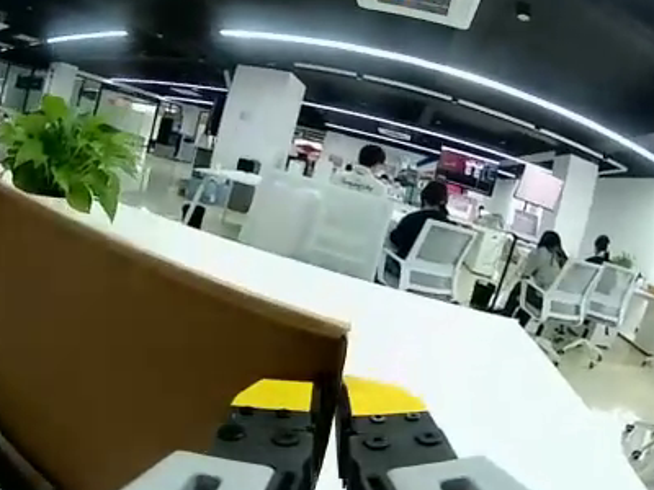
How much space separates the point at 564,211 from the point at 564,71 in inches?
108.36

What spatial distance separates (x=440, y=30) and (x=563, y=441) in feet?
10.729

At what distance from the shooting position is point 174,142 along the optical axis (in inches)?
179.30

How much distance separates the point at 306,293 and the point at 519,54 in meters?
3.205

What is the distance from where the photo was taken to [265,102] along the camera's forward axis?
14.324 feet

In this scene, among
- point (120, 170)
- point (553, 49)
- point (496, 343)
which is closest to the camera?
point (120, 170)

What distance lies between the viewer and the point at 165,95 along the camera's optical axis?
442.4cm

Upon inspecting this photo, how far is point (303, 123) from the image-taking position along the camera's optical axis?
4630 mm

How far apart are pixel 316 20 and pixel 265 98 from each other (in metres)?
1.622

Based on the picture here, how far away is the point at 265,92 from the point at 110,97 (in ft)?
8.625

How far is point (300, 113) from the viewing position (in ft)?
15.102

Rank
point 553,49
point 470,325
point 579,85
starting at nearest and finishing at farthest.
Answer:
point 470,325 < point 553,49 < point 579,85

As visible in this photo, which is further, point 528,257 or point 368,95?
point 368,95

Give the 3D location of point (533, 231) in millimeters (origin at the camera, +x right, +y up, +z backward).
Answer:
(2155, 109, -3117)

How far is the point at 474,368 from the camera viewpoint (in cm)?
60.8

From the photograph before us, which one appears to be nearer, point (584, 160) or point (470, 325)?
point (470, 325)

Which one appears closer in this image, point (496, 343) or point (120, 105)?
point (496, 343)

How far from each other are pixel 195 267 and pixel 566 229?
565.5 cm

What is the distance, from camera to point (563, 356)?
2.845 metres

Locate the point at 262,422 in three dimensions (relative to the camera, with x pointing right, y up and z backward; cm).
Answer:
(-1.5, -4.4, -7.5)

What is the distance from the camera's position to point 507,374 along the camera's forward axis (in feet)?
1.961

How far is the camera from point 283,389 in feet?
0.301

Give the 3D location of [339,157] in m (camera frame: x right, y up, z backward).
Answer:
(0.176, 1.213, -4.672)
